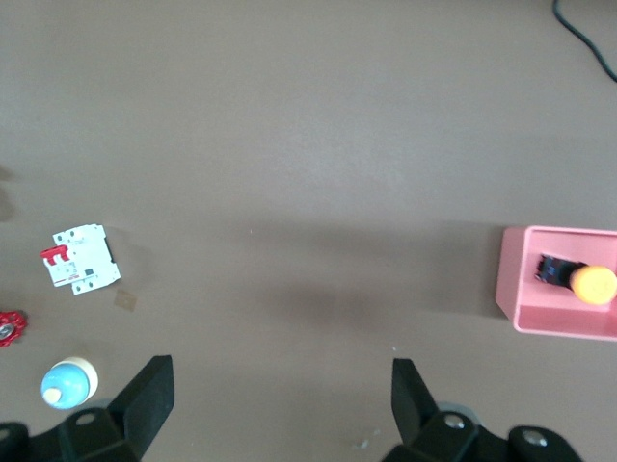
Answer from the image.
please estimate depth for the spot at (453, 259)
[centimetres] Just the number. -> 44.1
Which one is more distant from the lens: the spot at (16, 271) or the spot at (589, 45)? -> spot at (16, 271)
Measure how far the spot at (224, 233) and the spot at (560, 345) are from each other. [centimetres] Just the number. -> 42.7
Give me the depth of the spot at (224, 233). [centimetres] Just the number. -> 46.4
